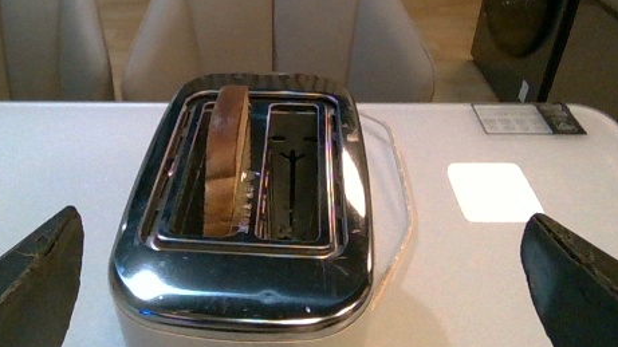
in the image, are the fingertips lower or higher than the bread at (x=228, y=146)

The fingertips are lower in the image.

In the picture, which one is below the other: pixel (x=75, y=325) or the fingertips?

In the picture, pixel (x=75, y=325) is below the fingertips.

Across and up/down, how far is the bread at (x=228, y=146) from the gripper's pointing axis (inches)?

It's 1.0 in left and 4.5 in down in the gripper's frame.

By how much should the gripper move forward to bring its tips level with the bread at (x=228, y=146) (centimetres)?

Something like 19.7 cm.

